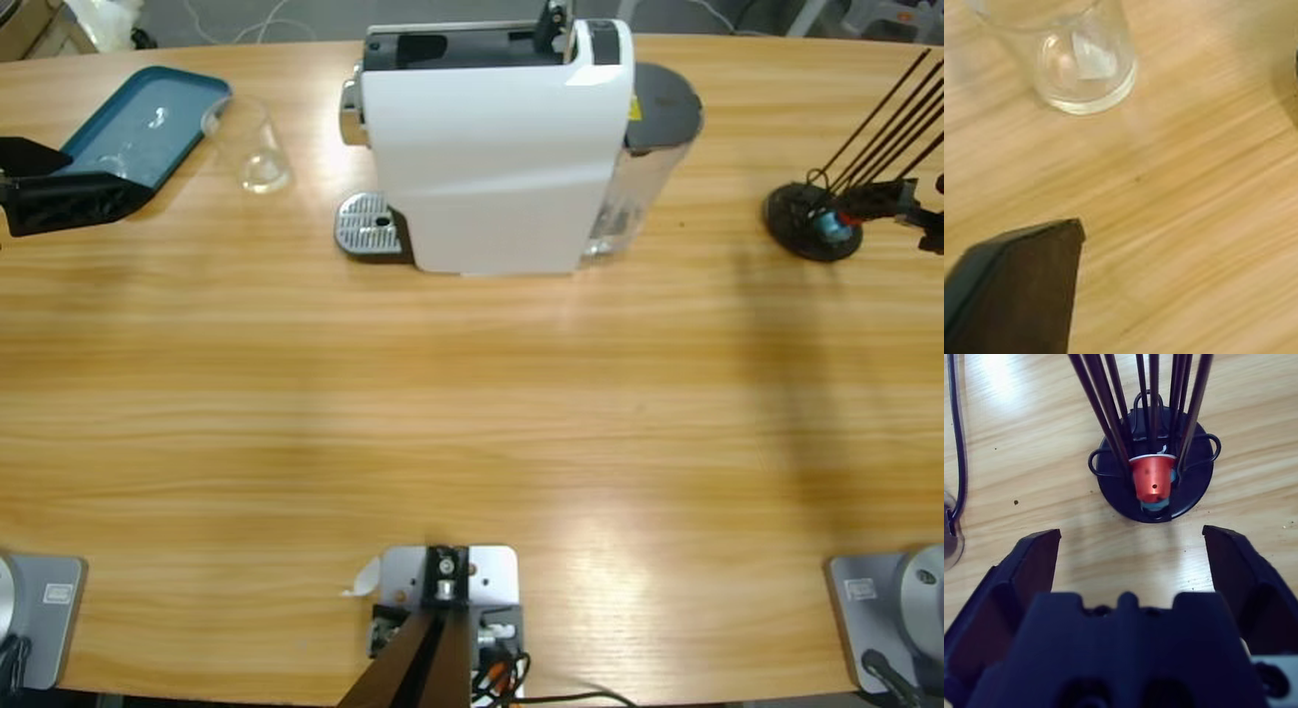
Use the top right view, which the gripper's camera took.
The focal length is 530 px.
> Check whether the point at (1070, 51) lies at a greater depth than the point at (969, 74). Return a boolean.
False
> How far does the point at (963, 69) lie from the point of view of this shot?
38.4 cm
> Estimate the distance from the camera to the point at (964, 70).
38.3 cm
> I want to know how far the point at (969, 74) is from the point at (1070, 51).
10.2 cm
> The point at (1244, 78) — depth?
34.5 cm
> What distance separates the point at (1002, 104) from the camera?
36.9 cm
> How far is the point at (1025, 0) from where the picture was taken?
35.9 cm
